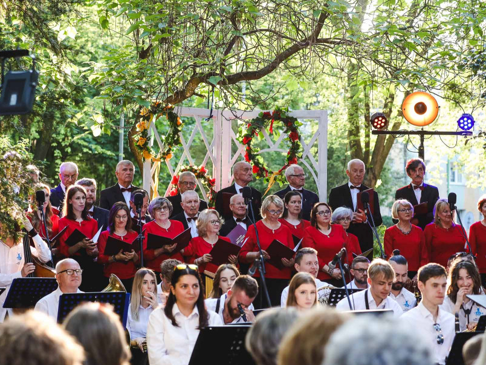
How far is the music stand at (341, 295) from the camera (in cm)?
746.1
